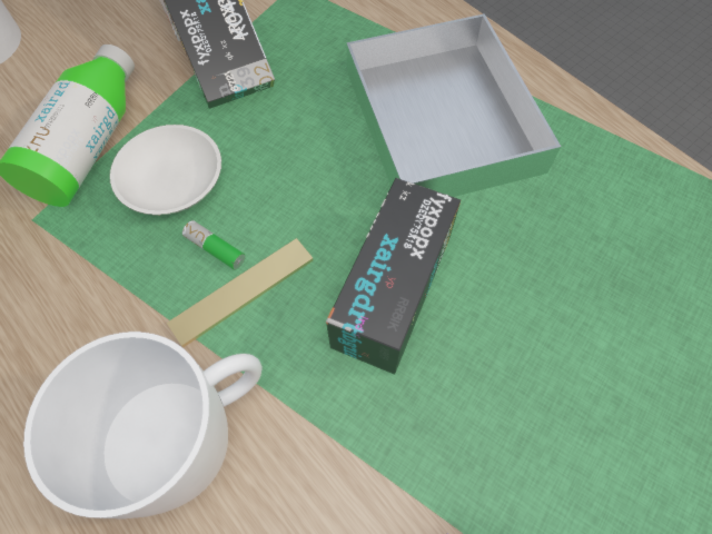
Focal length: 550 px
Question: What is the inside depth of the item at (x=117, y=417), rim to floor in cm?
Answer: 7.5

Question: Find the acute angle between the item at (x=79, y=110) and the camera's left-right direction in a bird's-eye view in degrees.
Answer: 74

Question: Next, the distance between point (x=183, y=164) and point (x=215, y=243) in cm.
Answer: 8.9

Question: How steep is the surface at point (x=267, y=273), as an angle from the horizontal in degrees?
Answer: 0

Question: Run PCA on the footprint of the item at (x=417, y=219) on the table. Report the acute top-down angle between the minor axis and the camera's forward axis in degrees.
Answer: 67

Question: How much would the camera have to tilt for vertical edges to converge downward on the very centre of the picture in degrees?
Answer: 27

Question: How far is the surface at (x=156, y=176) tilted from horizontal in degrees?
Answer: 0

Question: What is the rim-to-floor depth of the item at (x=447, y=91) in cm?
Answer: 3.1

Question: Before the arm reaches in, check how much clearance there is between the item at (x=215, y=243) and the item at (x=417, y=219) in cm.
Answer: 8.6

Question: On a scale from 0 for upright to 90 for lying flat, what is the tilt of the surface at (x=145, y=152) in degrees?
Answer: 43

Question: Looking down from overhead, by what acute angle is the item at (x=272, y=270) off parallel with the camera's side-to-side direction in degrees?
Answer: 38

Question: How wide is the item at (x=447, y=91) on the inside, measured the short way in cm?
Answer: 12.1

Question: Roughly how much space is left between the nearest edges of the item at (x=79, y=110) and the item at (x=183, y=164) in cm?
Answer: 1.7

